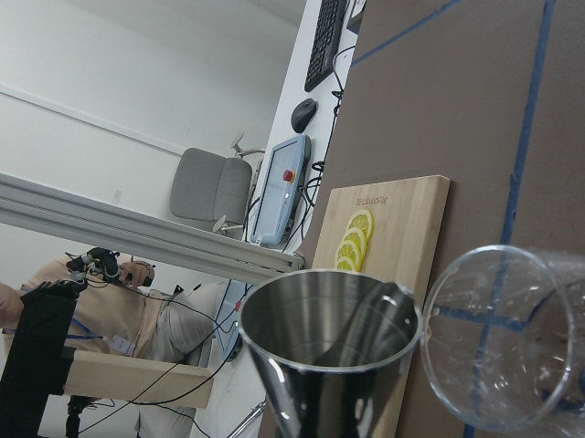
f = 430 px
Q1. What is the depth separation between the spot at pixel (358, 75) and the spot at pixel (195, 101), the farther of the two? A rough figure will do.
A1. 1.9 m more distance.

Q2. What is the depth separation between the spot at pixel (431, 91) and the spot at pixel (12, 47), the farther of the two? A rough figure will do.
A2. 1.7 m more distance.

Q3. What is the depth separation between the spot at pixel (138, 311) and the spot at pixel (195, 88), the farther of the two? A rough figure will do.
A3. 0.9 m more distance.

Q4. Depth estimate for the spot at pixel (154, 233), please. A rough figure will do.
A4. Depth: 0.6 m.

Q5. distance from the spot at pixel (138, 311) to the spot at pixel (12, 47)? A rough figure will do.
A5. approx 1.6 m

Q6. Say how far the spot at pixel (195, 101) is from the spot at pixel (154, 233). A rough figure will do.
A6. Estimated: 2.2 m.

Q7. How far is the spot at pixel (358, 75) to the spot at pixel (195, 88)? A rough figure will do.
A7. They're about 2.1 m apart.

